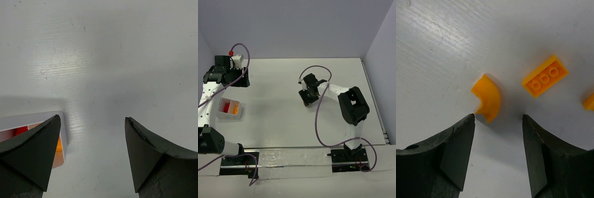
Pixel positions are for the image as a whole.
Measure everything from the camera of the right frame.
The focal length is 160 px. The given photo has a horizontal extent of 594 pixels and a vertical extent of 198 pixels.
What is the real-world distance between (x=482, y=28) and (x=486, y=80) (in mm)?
39

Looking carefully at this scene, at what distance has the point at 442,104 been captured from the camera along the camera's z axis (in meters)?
0.154

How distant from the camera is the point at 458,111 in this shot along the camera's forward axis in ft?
0.507

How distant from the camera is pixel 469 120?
12.8 centimetres

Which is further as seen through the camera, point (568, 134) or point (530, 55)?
point (568, 134)

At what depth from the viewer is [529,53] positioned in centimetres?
11.9

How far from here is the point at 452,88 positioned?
14.4 cm

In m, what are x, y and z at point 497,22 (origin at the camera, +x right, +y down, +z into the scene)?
(0.002, -0.053, 0.112)

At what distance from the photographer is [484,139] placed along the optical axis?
16.8 cm

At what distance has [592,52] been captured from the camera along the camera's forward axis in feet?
0.367

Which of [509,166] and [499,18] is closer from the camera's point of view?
[499,18]

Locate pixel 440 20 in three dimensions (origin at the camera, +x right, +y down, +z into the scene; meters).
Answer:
(-0.039, -0.056, 0.117)

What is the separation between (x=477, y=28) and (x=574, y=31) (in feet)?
0.221

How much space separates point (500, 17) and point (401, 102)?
0.399ft

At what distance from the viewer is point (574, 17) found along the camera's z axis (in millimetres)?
103

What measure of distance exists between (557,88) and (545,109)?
0.070 feet
